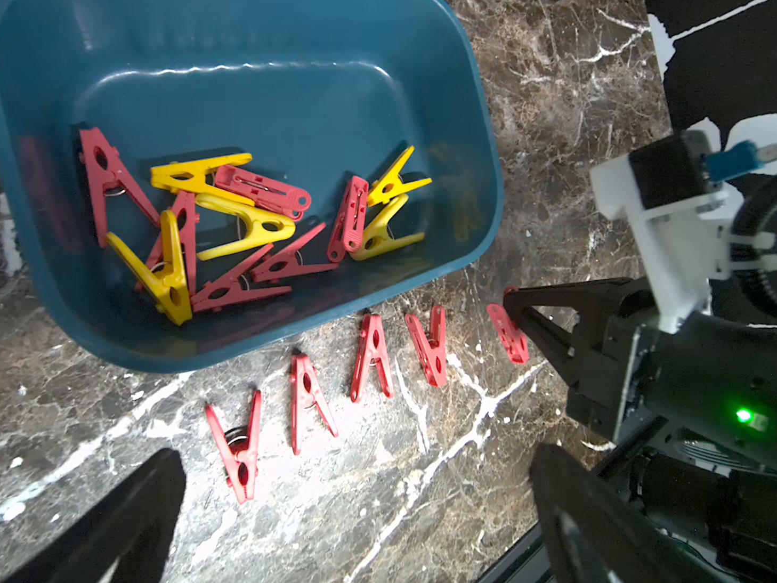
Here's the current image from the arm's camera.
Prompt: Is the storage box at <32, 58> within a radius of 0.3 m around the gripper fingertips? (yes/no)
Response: Yes

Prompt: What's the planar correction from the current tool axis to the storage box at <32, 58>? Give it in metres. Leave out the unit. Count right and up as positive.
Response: -0.134, 0.090

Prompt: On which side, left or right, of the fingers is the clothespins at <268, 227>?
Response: left

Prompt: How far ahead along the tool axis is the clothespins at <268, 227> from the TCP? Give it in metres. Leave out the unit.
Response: 0.146

